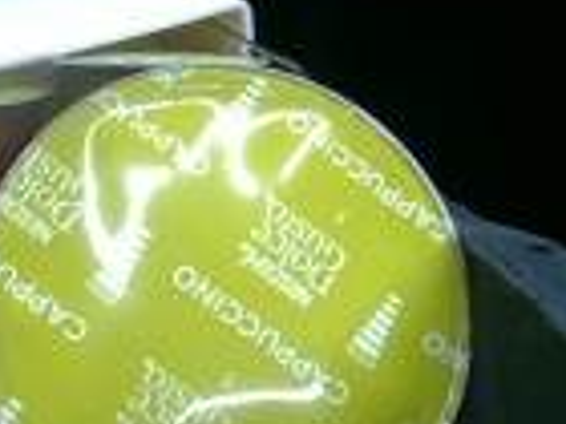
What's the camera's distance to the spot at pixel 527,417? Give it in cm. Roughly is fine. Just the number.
9
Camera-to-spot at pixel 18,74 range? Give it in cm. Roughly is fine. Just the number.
19
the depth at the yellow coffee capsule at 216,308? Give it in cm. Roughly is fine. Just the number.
9
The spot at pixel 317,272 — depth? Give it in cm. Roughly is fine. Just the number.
9
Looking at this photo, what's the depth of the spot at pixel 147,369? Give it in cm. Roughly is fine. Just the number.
9
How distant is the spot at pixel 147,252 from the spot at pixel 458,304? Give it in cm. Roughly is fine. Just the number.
3
